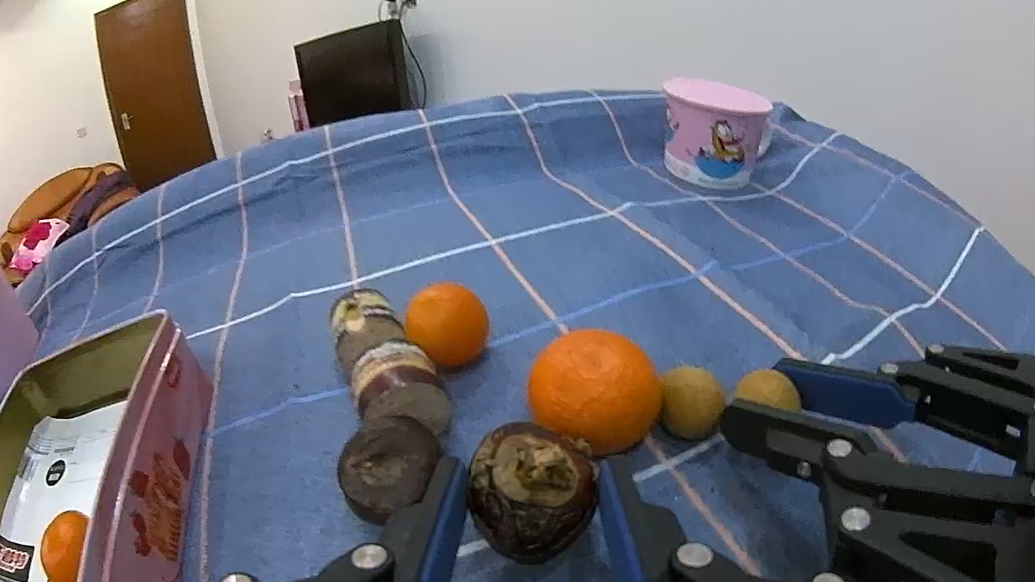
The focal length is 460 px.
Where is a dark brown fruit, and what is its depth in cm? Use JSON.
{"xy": [534, 492], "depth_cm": 11.2}
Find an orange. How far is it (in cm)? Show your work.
Location: (592, 384)
Opposite edges: (537, 357), (655, 419)
Size in the image = √((655 − 537)² + (419 − 357)²) = 133 px
Actual size ≈ 4.6 cm
Distance = focal length × actual size ÷ size in the image = 460 × 4.6 ÷ 133 = 15.9 cm
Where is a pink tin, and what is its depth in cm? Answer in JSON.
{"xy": [720, 125], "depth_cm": 31.9}
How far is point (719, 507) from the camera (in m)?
0.14
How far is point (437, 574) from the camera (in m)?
0.08
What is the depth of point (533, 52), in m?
1.12
